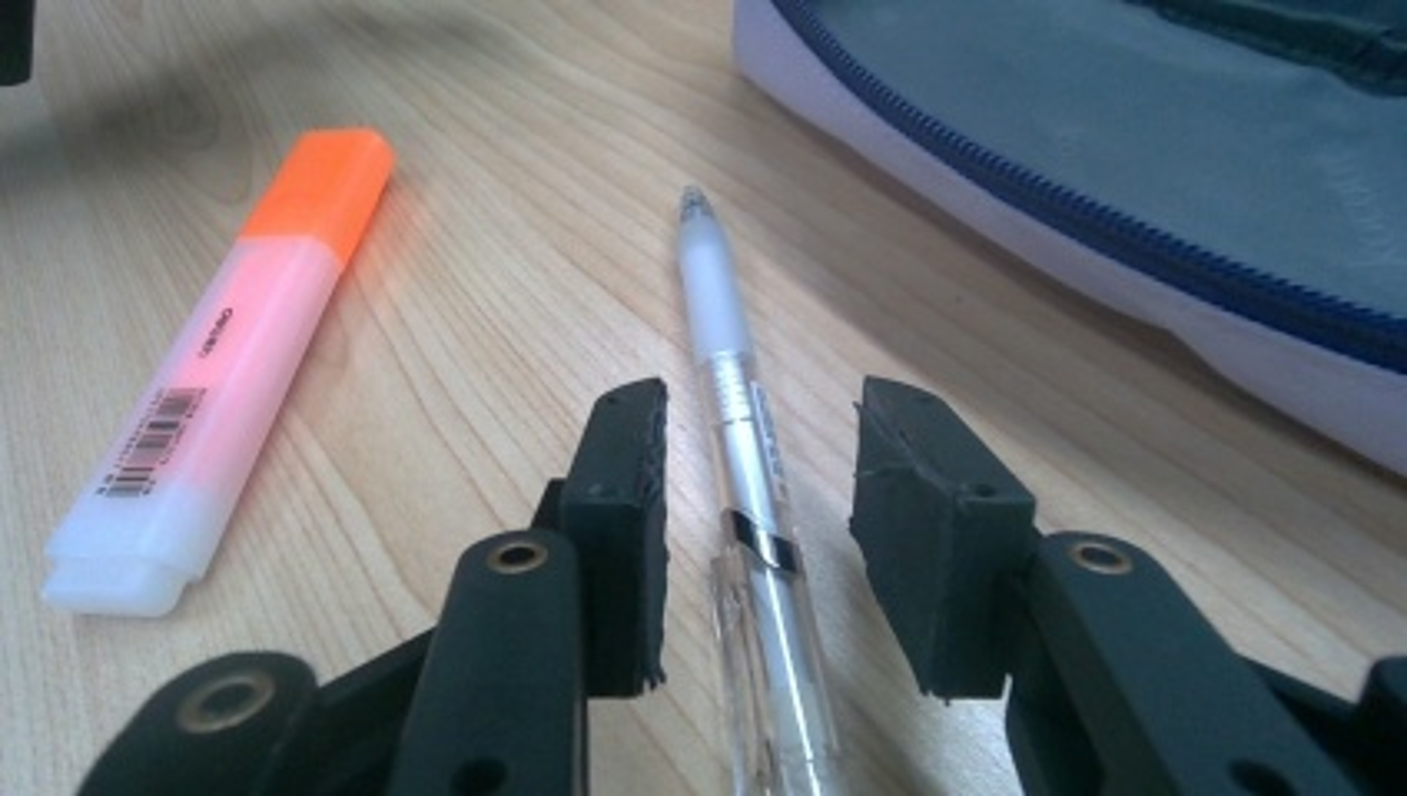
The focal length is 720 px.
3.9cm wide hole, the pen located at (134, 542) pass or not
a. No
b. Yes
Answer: b
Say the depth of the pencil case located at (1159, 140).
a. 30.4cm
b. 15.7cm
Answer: b
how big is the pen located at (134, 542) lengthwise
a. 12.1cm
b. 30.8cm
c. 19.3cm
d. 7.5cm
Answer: a
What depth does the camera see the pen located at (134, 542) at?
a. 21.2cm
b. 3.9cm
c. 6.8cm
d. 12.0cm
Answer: d
